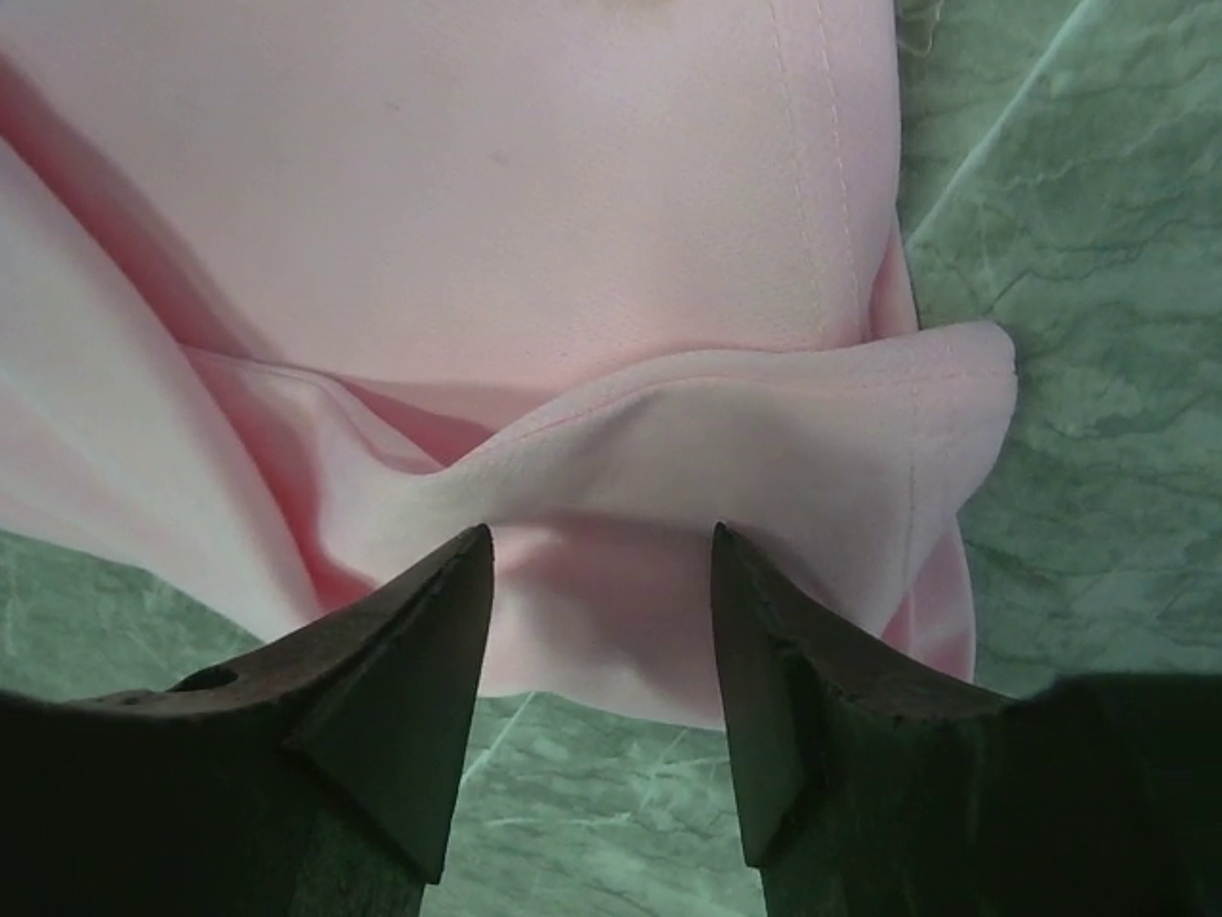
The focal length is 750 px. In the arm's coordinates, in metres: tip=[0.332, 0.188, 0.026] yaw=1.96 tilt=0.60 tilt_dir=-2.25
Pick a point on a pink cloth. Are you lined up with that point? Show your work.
Pink cloth: at (371, 277)
Spot straight below the gripper: (602, 543)
Offset right in the image: about -0.054 m
Offset up in the image: about 0.050 m
Image right, in the arm's axes = (cos(yaw), sin(yaw)) = (cos(1.96), sin(1.96)) = (-0.379, 0.925)
Image up, in the arm's axes = (-sin(yaw), cos(yaw)) = (-0.925, -0.379)
Move = offset right * image right + offset up * image up = -0.054 * (-0.379, 0.925) + 0.050 * (-0.925, -0.379) = (-0.026, -0.069) m
Target = tip + move = (0.332, 0.188) + (-0.026, -0.069) = (0.306, 0.119) m
Distance to move = sqrt((-0.026)^2 + (-0.069)^2) = 0.074 m
Lined up (within 0.02 m)? 0.074 >= 0.02, so no
